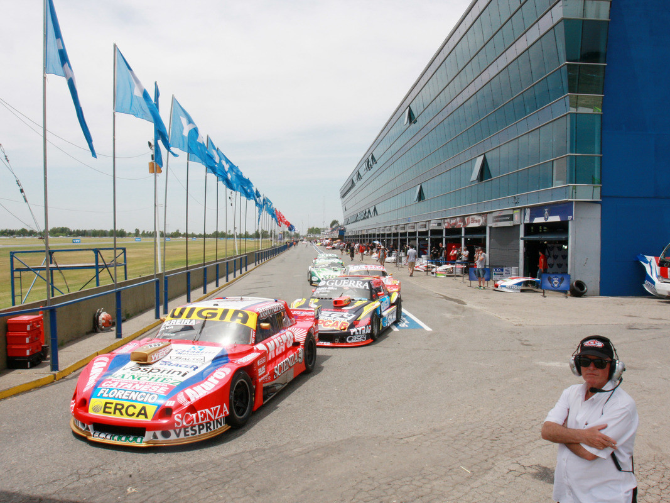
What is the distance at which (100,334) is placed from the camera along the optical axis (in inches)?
415

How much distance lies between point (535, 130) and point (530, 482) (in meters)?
22.1

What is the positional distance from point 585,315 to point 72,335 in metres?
14.6

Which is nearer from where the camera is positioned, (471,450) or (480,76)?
(471,450)

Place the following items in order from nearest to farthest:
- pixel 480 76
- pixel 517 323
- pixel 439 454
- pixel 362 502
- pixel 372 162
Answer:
pixel 362 502 → pixel 439 454 → pixel 517 323 → pixel 480 76 → pixel 372 162

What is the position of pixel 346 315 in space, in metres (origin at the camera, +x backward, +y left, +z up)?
(-10.30, -0.25, -1.44)

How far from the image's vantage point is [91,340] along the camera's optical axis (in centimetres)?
994

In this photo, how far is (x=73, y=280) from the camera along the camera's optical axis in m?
28.4

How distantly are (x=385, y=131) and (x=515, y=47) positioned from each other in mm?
38657

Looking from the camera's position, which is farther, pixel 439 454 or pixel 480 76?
pixel 480 76

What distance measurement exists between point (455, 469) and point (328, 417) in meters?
1.83

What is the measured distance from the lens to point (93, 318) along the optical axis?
36.1ft

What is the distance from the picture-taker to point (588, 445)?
98.8 inches

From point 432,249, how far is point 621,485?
40558 millimetres

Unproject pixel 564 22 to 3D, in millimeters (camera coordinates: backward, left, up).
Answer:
(-19910, -9937, 9874)

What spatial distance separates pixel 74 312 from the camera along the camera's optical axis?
10056 millimetres

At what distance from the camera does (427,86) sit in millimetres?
41040

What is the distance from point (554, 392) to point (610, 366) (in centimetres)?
471

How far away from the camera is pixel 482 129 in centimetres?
2973

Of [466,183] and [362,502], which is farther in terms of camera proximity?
[466,183]

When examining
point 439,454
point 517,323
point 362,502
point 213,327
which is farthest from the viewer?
point 517,323

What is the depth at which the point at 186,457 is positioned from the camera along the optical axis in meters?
4.64

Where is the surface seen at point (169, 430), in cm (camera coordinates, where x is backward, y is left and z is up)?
(-469, 172, -185)
